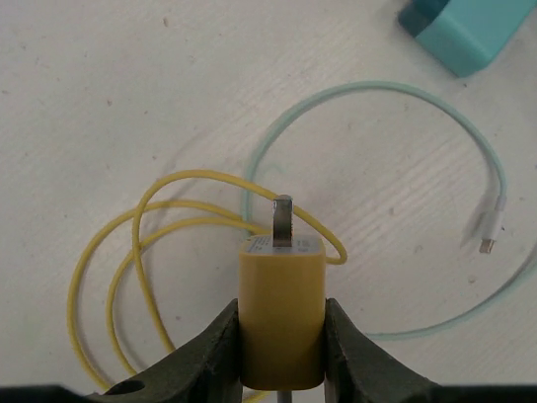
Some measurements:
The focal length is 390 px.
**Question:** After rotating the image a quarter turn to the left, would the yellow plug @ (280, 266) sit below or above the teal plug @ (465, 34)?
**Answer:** below

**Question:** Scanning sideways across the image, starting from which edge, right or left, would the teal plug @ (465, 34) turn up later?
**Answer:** left

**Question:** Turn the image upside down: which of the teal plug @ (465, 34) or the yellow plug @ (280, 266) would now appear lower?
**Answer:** the teal plug

